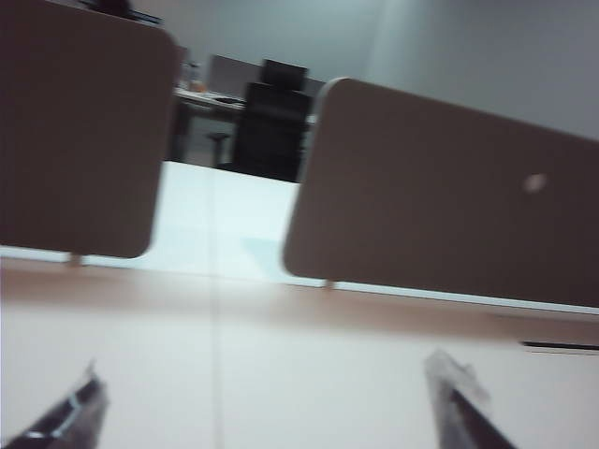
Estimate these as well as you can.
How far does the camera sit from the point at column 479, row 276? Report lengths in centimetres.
80.5 cm
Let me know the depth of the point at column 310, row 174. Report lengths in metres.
0.643 m
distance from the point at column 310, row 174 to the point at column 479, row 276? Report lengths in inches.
15.7 in
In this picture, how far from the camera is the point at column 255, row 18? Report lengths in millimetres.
3648 mm
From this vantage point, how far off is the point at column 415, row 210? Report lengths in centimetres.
71.3 cm
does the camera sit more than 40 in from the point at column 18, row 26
no
